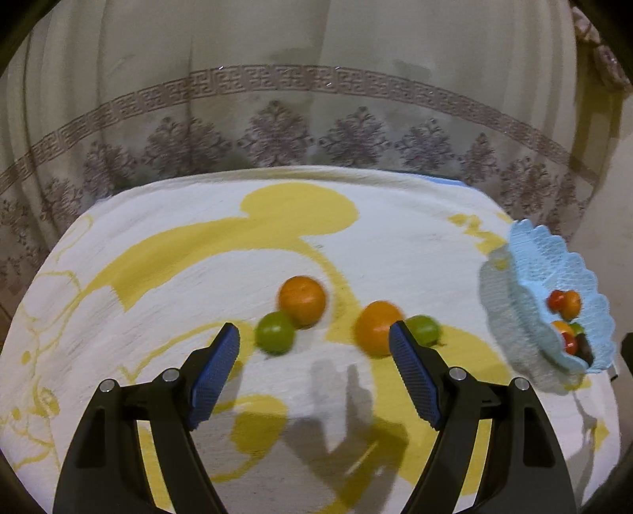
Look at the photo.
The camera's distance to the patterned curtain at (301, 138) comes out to 410 mm.
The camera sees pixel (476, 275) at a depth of 229 mm.
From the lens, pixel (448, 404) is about 60 mm away.
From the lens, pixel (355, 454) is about 118 mm away.
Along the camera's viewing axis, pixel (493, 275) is 226 mm out.
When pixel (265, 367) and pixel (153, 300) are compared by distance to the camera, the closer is pixel (265, 367).
